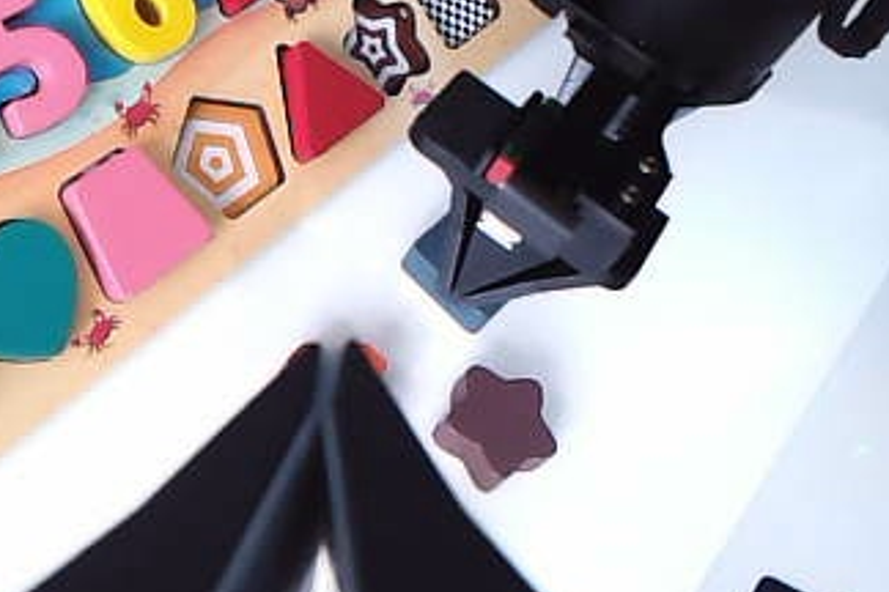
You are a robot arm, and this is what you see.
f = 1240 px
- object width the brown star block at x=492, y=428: 3.5 cm
